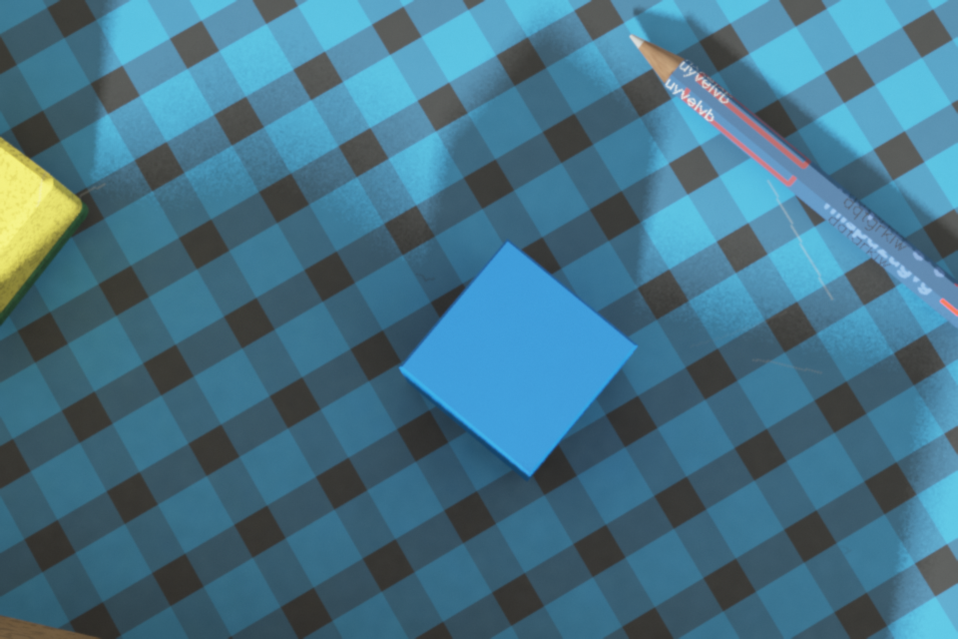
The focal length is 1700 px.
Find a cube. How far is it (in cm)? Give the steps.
Pixel: (517, 359)
Edge pixels: (461, 427), (572, 292)
Apparent span = √((572 − 461)² + (427 − 292)²) = 175 px
Real span ≈ 4.1 cm
Depth = focal length × real span ÷ apparent span = 1700 × 4.1 ÷ 175 = 39.8 cm
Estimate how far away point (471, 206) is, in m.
0.444
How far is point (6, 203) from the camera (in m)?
0.406
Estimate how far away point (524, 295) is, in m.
0.401
